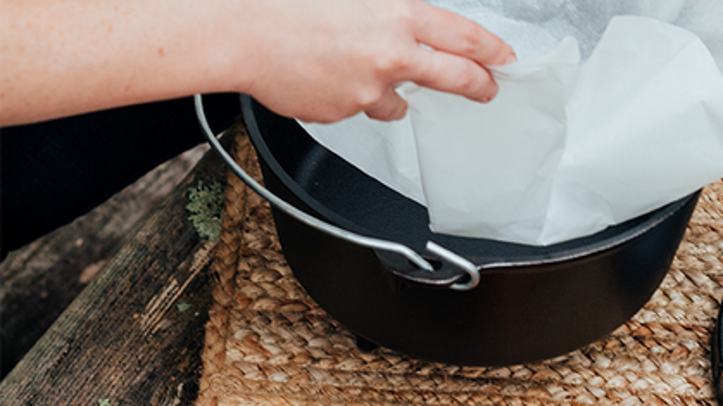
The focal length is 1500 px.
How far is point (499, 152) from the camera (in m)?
0.815
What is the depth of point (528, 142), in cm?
81.2
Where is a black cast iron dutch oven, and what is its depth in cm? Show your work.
Position in the image: (444, 270)
Endpoints: (206, 135), (634, 311)
Size in the image = sqrt((634 - 206)^2 + (311 - 135)^2) = 463 px
Physical size: about 26.4 cm
Depth = focal length * physical size / size in the image = 1500 * 26.4 / 463 = 85.5 cm
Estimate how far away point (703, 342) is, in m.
0.953
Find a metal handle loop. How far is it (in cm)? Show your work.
Position in the image: (337, 228)
Endpoints: (195, 111), (475, 287)
Size in the image = sqrt((475 - 195)^2 + (287 - 111)^2) = 331 px
Physical size: about 17.1 cm
Depth = focal length * physical size / size in the image = 1500 * 17.1 / 331 = 77.5 cm
